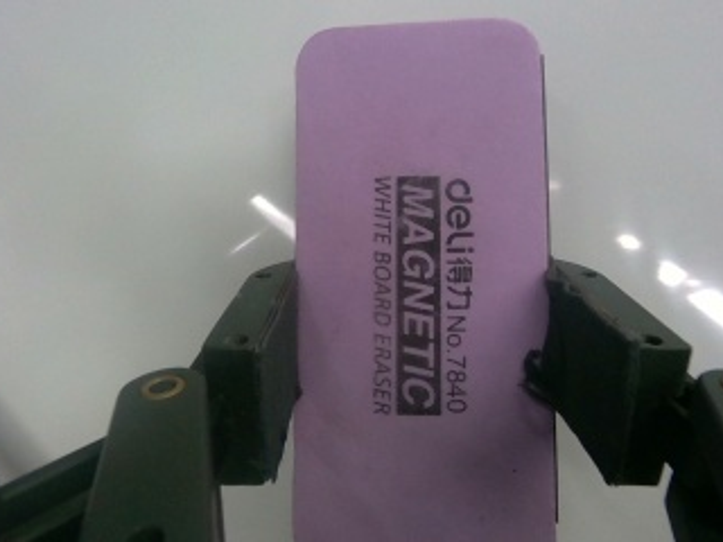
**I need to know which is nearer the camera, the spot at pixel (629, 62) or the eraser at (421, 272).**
eraser at (421, 272)

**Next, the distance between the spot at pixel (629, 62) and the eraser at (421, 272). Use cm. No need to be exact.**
15

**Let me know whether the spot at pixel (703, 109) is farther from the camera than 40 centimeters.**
no

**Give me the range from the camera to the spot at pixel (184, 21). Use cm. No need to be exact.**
19

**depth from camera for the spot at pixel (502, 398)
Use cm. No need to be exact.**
10

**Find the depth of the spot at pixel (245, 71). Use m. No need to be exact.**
0.19

